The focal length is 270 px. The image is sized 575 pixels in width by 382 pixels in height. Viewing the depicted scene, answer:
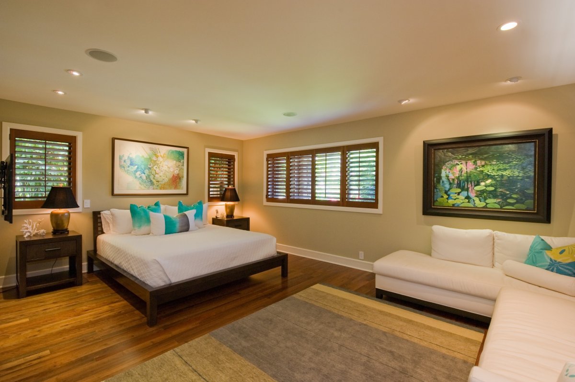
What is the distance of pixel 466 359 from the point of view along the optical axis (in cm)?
212

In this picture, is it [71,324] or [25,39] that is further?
[71,324]

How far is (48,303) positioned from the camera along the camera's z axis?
3.14 metres

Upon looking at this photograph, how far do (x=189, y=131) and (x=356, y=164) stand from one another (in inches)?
132

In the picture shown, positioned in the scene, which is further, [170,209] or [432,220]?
[170,209]

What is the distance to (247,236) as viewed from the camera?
3971 mm

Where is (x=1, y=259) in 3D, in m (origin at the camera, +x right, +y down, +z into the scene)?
(-3.77, 0.91, 3.57)

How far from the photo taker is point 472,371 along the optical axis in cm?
116

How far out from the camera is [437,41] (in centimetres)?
208

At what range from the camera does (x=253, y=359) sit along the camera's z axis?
2119 mm

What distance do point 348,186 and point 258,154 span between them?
2340mm

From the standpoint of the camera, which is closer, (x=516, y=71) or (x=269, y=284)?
(x=516, y=71)

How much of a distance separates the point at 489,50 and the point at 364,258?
3.23 meters

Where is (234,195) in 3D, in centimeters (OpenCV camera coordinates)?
(-114, 10, 575)

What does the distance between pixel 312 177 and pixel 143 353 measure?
12.3 feet

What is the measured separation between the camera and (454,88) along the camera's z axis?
9.99ft

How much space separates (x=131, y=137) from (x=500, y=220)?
5.59m

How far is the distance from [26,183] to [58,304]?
178 cm

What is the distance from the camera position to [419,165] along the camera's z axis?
12.7ft

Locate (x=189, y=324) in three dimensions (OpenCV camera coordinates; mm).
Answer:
(-968, 1319, 2672)

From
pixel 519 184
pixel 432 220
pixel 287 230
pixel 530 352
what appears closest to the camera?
pixel 530 352

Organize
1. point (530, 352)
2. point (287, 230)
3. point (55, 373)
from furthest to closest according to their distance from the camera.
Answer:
point (287, 230), point (55, 373), point (530, 352)

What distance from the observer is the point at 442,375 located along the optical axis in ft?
6.35
